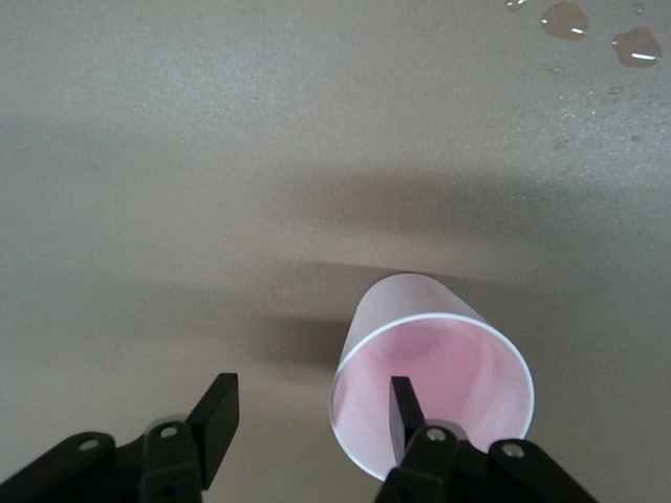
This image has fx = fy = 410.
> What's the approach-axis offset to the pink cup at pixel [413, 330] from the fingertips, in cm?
I'd say 7.6 cm.
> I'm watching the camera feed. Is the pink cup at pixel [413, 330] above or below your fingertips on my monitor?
In the photo, the pink cup at pixel [413, 330] is above the fingertips.
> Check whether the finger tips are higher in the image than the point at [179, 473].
Yes.
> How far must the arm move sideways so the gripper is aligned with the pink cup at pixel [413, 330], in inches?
2.1 in right, more or less.
